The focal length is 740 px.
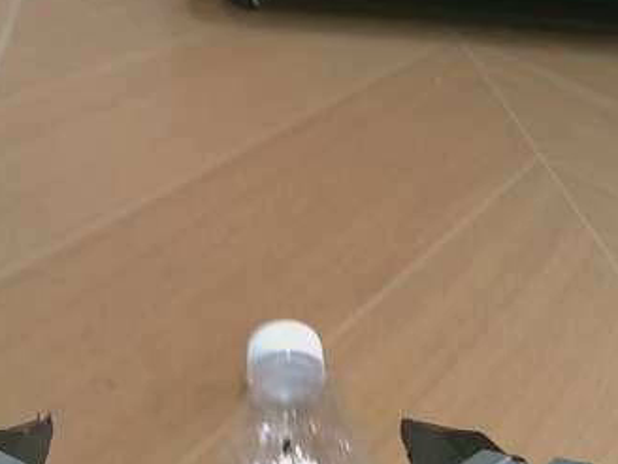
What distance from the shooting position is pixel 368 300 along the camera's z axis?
1.317 ft

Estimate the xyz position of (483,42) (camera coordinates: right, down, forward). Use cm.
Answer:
(15.4, -17.0, 70.3)

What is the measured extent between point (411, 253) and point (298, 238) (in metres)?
0.066

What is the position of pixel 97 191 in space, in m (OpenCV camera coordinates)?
(-0.126, -0.024, 0.426)

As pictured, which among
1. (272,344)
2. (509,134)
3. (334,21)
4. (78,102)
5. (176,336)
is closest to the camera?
(272,344)

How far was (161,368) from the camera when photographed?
335 millimetres

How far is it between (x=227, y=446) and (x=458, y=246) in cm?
20.7

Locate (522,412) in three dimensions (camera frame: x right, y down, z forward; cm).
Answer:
(10.0, 8.6, 36.4)

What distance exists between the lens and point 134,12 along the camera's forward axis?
0.628 metres

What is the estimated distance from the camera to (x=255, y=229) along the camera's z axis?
0.430 meters

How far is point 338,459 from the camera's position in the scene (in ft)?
1.041

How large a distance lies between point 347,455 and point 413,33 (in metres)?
0.473

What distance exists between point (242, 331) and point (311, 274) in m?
0.061

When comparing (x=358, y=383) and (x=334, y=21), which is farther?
(x=334, y=21)

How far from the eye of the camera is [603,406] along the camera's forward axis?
0.378 meters

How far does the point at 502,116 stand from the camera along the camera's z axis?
23.62 inches

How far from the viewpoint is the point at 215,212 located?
43.5 cm

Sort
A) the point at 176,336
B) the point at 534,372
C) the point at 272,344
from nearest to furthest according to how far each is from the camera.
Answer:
the point at 272,344, the point at 176,336, the point at 534,372

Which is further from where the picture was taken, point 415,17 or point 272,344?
point 415,17

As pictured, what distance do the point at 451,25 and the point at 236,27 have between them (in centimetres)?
21.1

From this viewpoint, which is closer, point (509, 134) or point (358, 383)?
point (358, 383)

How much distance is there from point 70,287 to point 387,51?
392 millimetres

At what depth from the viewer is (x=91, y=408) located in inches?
12.16
